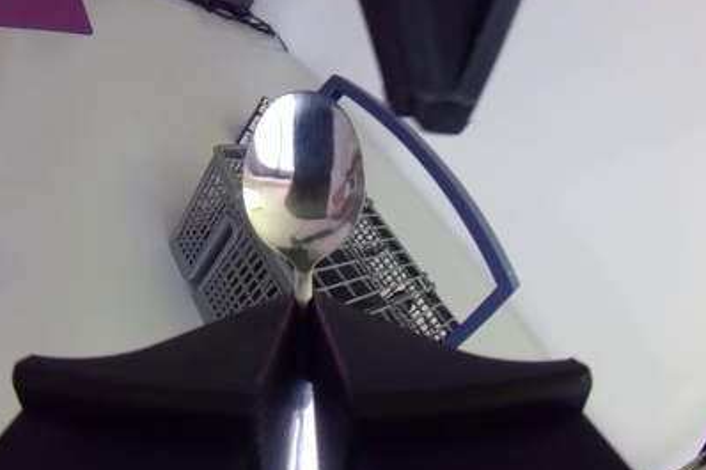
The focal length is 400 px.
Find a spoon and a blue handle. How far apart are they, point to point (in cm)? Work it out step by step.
Spoon: at (295, 222), depth ≈ 10.7 cm
Blue handle: at (492, 254), depth ≈ 22.7 cm
Offset across the image ≈ 11.9 cm
Depth offset = 22.7 − 10.7 = 12.0 cm
Straight-line distance = √(offset across the image² + depth offset²) = √(11.9² + 12.0²) = 16.9 cm
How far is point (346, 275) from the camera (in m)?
0.28
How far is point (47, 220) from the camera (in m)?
0.30
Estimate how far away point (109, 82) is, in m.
0.49
